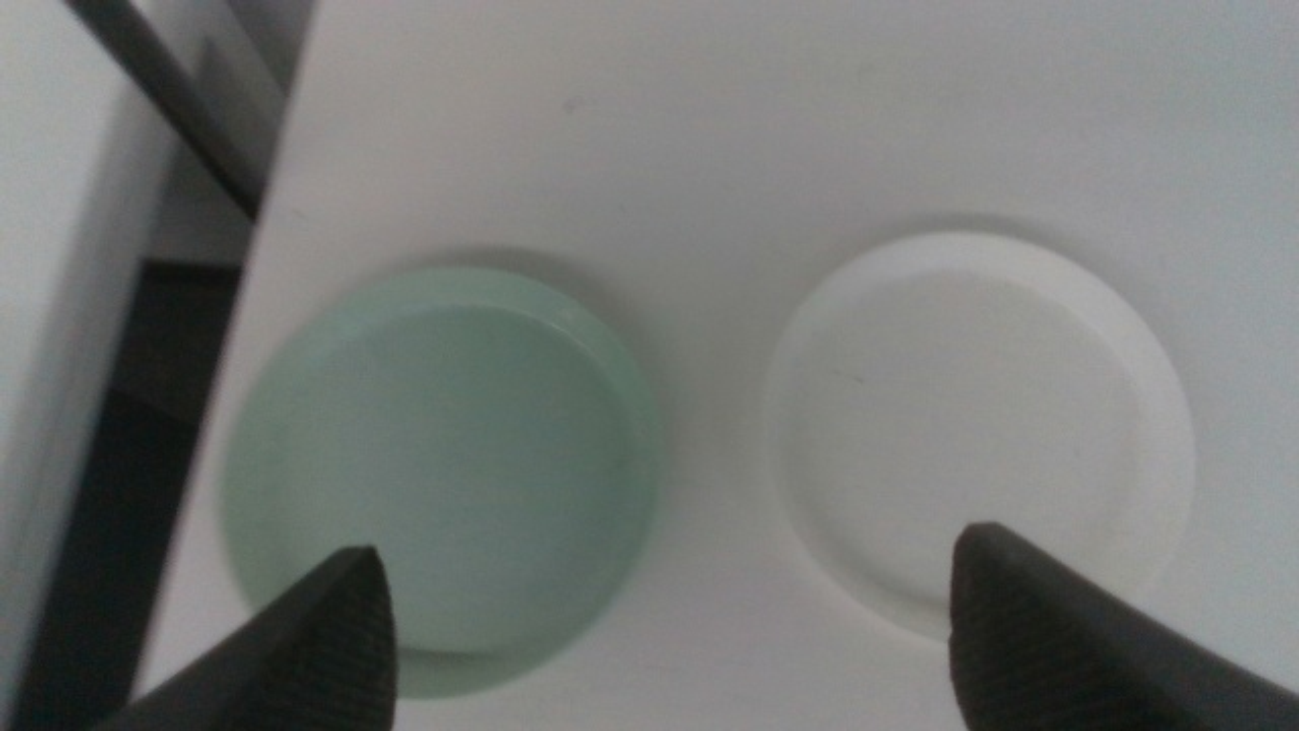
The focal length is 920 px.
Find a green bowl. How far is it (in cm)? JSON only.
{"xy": [443, 439], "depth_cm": 40.9}
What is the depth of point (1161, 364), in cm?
41.8
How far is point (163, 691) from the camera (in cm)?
8.2
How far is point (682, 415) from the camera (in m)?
0.41
